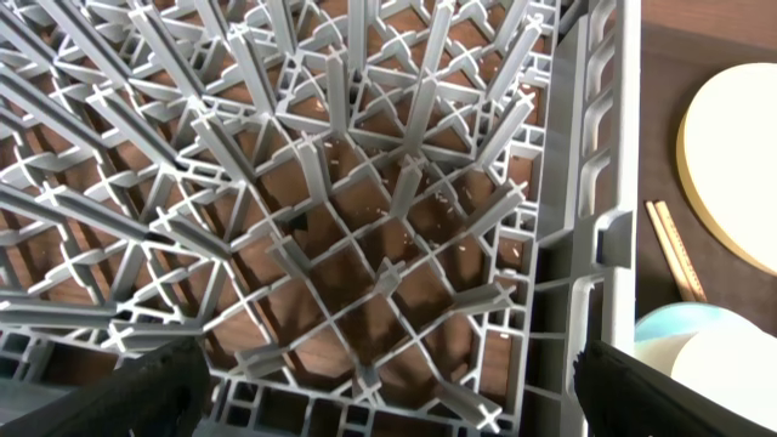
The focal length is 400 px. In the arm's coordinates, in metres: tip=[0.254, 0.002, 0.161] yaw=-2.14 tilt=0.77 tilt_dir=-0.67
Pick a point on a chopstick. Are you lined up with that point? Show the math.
Chopstick: at (686, 279)
Going straight down, the gripper lands at: (363, 349)
Gap right in the image ≈ 0.231 m
Gap up in the image ≈ 0.048 m
Image right, in the arm's axes = (cos(yaw), sin(yaw)) = (cos(-2.14), sin(-2.14)) = (-0.539, -0.842)
Image up, in the arm's axes = (-sin(yaw), cos(yaw)) = (0.842, -0.539)
Move = gap right · image right + gap up · image up = 0.231 · (-0.539, -0.842) + 0.048 · (0.842, -0.539) = (-0.084, -0.220) m
Target = tip + move = (0.254, 0.002) + (-0.084, -0.220) = (0.170, -0.218) m
Length of the move = √((-0.084)² + (-0.220)²) = 0.235 m
Lined up (within 0.02 m)? 0.235 ≥ 0.02, so no
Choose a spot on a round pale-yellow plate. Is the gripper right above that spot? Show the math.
Round pale-yellow plate: at (726, 135)
Going straight down, the gripper lands at: (363, 349)
Gap right in the image ≈ 0.281 m
Gap up in the image ≈ 0.162 m
Image right, in the arm's axes = (cos(yaw), sin(yaw)) = (cos(-2.14), sin(-2.14)) = (-0.539, -0.842)
Image up, in the arm's axes = (-sin(yaw), cos(yaw)) = (0.842, -0.539)
Move = gap right · image right + gap up · image up = 0.281 · (-0.539, -0.842) + 0.162 · (0.842, -0.539) = (-0.015, -0.324) m
Target = tip + move = (0.254, 0.002) + (-0.015, -0.324) = (0.239, -0.322) m
Length of the move = √((-0.015)² + (-0.324)²) = 0.324 m
Lined up (within 0.02 m)? 0.324 ≥ 0.02, so no
